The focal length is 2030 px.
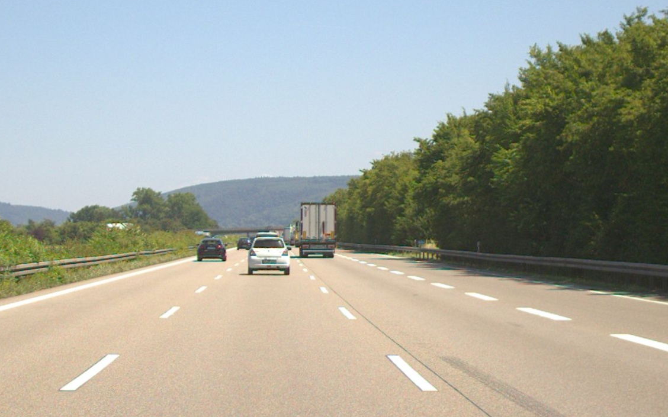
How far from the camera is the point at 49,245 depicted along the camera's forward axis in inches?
2428

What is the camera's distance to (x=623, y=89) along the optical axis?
232 feet

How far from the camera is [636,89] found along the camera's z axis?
69881 mm

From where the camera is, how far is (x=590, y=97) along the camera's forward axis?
77806mm

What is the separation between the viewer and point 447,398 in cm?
1858

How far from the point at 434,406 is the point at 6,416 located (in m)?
3.76

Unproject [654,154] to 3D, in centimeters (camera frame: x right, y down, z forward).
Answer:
(1117, -185, 7110)

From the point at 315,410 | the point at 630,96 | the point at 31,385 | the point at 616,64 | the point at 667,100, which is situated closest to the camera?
the point at 315,410

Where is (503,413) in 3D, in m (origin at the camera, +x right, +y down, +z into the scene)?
(1.43, 1.72, 17.12)

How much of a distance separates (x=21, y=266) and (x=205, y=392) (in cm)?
3464

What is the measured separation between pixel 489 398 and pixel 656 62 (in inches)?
1968

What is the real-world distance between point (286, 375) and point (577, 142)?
2339 inches

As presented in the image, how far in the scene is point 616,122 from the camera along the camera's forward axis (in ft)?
238

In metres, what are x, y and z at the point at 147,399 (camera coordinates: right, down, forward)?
(-1.70, 1.72, 18.37)

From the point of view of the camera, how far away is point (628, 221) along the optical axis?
7542 cm

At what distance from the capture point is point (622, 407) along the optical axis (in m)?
17.9

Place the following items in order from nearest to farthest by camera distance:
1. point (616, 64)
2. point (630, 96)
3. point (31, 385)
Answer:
point (31, 385)
point (630, 96)
point (616, 64)

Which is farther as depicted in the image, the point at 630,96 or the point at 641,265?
the point at 630,96

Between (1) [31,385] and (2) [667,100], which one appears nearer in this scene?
(1) [31,385]

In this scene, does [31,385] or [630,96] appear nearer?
[31,385]

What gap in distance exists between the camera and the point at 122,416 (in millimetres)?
16765

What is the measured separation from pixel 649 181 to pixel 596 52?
327 inches

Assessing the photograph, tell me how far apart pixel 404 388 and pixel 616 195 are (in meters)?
60.1
